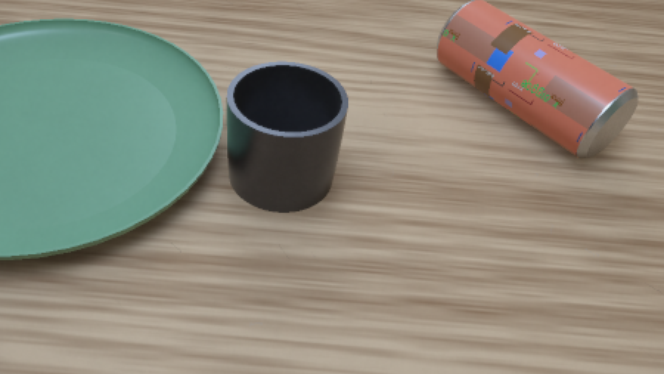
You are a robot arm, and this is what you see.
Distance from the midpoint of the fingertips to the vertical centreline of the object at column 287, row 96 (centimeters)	24.4 cm
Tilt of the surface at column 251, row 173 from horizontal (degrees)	89°
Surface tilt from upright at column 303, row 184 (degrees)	1°
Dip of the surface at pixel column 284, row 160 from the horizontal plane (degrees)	90°
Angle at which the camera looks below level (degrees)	45°
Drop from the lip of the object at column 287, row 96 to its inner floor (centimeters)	5.3 cm
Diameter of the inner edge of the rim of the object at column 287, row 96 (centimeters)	6.0 cm
